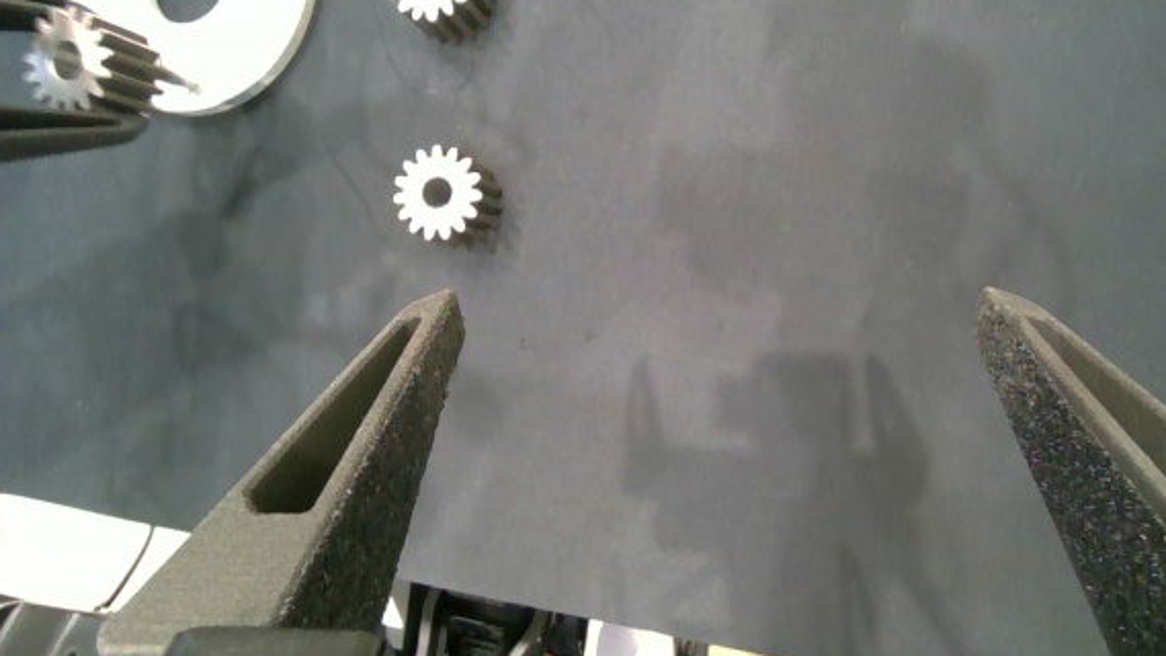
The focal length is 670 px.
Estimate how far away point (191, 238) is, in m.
0.342
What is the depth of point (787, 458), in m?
0.291
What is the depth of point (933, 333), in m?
0.281
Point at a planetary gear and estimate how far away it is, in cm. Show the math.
Pixel: (95, 64)
Edge pixels: (71, 110), (114, 28)
Size in the image = sqrt((114 - 71)**2 + (110 - 28)**2) = 93 px
Real size ~ 3.5 cm
Distance = focal length * real size / size in the image = 670 * 3.5 / 93 = 25.2 cm
